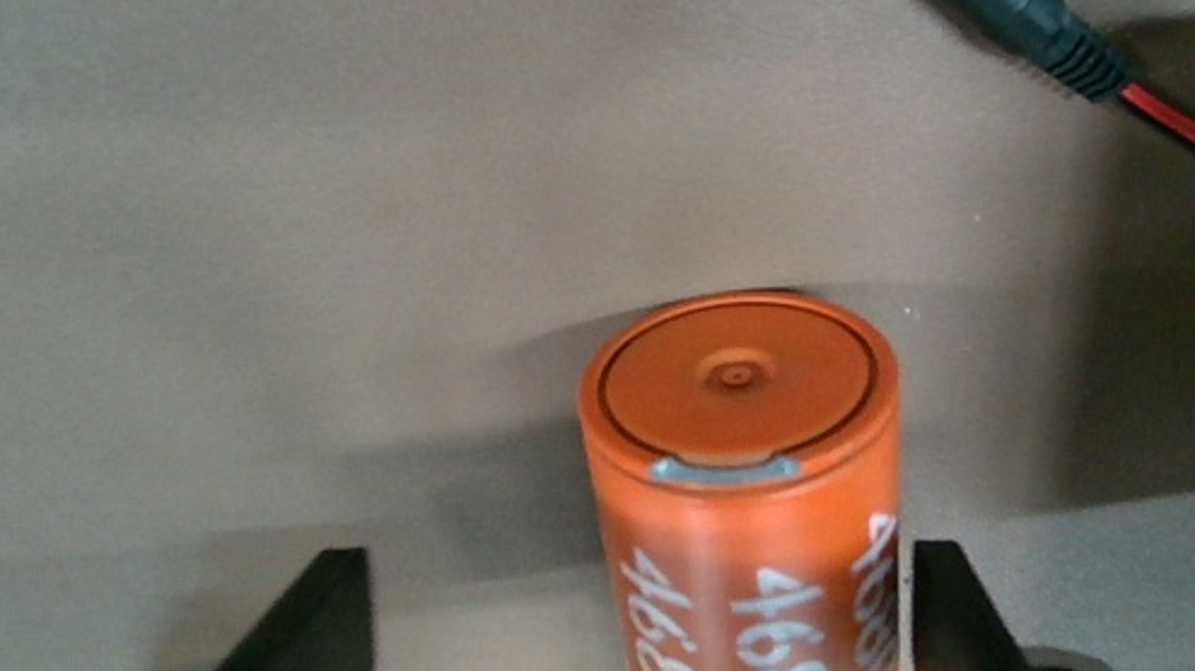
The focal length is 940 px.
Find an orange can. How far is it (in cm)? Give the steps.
Location: (737, 413)
Edge pixels: (605, 538), (897, 536)
Size in pixels = √((897 - 605)² + (538 - 536)²) = 292 px
True size ≈ 4.1 cm
Distance from the camera = focal length × true size / size in pixels = 940 × 4.1 / 292 = 13.2 cm
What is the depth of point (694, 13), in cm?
13.4
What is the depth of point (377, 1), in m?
0.127
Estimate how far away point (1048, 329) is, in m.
0.164
